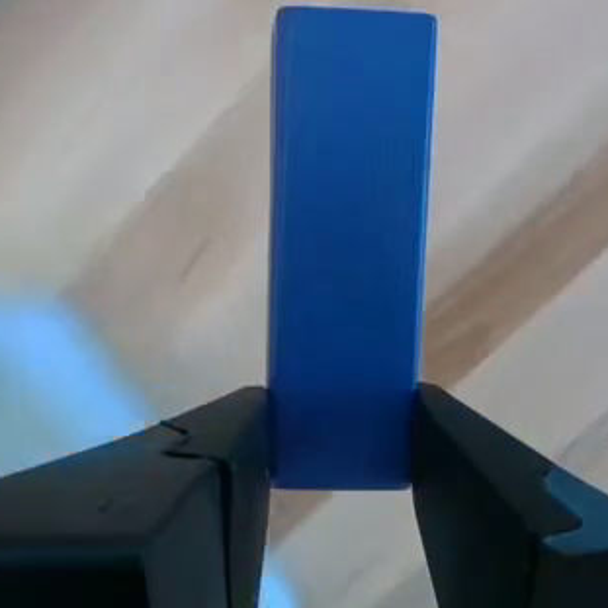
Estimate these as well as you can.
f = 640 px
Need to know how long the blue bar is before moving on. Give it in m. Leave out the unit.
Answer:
0.075
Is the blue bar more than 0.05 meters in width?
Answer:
no
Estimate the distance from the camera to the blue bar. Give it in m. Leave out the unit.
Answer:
0.098
